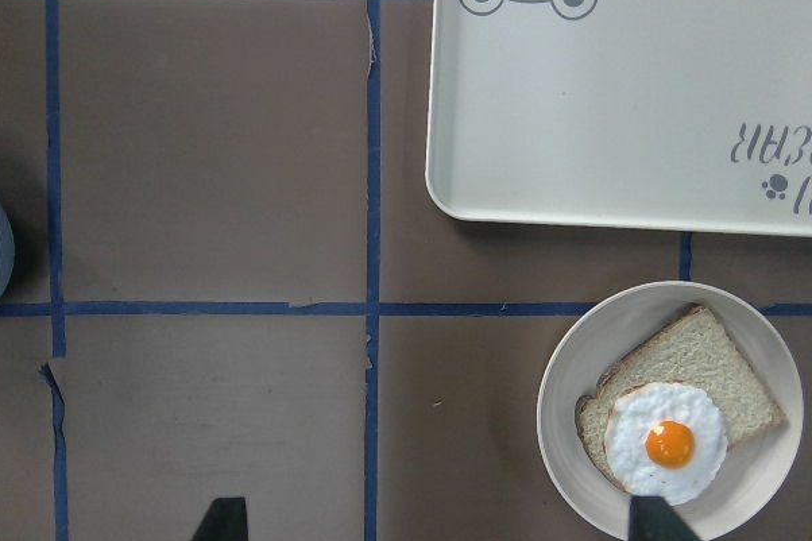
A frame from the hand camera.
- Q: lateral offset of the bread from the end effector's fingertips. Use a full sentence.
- To be in line with the bread, the fingertips should slide 21.4 cm right.
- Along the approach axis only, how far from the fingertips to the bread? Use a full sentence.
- The remaining forward travel before the fingers are even with the bread is 30.3 cm.
